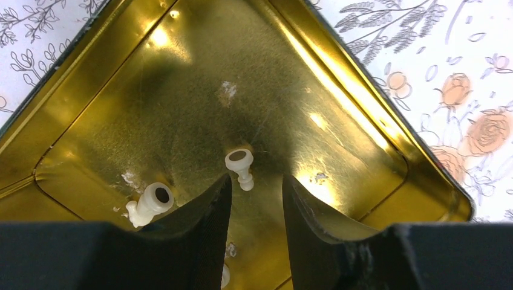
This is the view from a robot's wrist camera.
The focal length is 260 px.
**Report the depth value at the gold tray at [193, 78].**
14.2 centimeters

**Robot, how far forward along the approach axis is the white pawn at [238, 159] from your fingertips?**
0.6 centimeters

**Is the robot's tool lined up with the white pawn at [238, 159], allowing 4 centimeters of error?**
yes

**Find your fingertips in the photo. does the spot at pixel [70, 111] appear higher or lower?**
higher

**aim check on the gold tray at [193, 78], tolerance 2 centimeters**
no

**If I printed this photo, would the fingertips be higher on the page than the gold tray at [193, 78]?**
no

